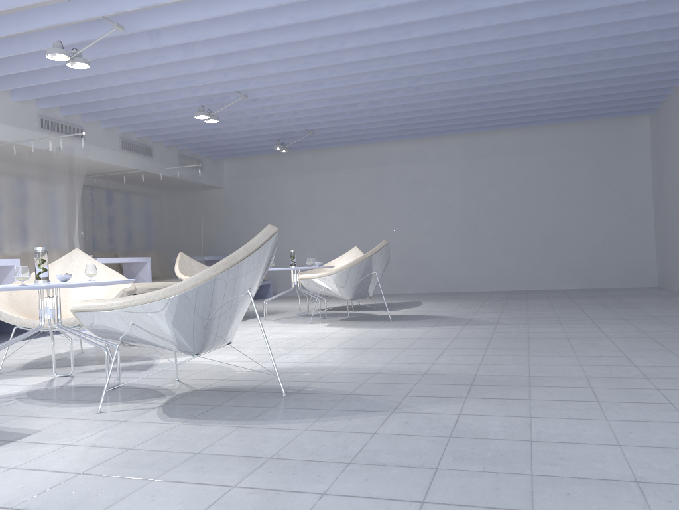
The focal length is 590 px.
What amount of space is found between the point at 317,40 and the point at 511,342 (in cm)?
316

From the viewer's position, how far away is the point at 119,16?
4.66 metres

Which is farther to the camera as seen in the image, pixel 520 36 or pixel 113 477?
pixel 520 36

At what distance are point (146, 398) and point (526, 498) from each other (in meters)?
1.82

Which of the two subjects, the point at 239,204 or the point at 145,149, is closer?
the point at 145,149

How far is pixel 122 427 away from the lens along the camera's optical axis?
219cm

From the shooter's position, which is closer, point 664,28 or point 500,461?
point 500,461

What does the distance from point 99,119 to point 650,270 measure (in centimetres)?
790

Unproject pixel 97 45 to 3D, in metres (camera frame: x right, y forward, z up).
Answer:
(-2.12, 5.15, 1.83)

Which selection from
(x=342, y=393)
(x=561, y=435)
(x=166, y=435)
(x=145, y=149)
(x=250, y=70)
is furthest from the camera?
(x=145, y=149)

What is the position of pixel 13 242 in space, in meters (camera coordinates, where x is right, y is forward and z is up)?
(-3.39, 6.13, 0.13)

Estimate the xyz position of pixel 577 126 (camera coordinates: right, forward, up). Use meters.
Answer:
(3.61, 8.93, 1.95)

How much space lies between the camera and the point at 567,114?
8.23 metres

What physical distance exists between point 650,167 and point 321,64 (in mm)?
5636

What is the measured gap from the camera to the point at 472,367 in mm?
3055

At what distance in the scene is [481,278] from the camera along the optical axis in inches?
369

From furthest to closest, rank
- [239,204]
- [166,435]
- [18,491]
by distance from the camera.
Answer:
[239,204] → [166,435] → [18,491]

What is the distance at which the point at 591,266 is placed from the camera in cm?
888

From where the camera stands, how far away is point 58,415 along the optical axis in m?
2.42

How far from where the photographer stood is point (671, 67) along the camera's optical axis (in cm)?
628

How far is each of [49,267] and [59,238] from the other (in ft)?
6.76

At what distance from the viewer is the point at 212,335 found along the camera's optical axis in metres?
2.53

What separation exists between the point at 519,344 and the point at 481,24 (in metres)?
2.69
